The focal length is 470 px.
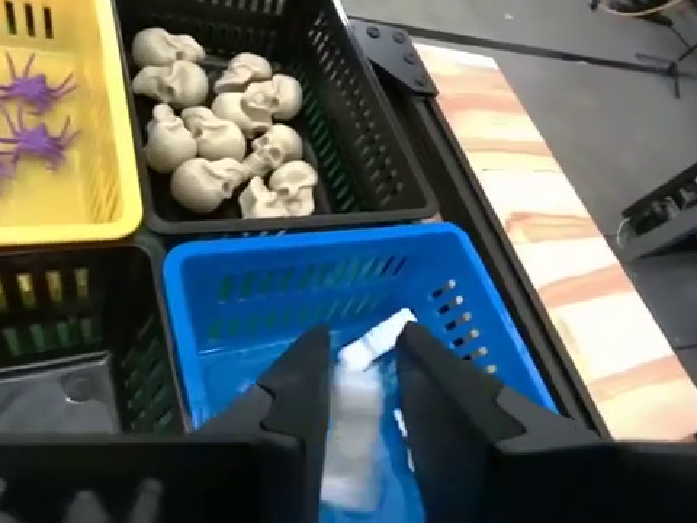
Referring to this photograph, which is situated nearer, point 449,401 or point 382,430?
point 449,401

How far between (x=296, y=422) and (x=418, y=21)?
2.26 metres

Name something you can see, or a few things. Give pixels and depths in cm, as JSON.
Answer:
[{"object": "black bin", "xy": [231, 138], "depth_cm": 20.5}, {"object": "blue bin", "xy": [289, 284], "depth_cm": 16.2}, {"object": "white trinket", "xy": [355, 381], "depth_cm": 18.5}, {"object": "yellow bin", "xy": [0, 131], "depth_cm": 17.6}]

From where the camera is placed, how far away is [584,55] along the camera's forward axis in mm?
2513

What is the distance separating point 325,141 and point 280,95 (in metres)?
0.03

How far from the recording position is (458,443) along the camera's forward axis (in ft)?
0.24

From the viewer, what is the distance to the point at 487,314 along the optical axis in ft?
0.56

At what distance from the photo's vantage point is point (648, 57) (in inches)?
110.49

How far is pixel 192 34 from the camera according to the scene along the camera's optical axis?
9.06 inches

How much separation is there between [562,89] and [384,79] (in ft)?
7.28

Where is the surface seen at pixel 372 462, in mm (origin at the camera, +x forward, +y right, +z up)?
(173, 9, -74)

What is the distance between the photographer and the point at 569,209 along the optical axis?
0.33 meters

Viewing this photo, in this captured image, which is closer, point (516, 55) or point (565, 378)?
point (565, 378)

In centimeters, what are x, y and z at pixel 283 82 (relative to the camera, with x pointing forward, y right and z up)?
(23.5, -3.3, 9.0)

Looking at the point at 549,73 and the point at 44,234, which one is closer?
the point at 44,234

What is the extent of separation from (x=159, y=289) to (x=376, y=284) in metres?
0.09

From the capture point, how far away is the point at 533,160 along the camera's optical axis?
1.114 ft

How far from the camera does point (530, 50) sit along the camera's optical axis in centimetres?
230.8
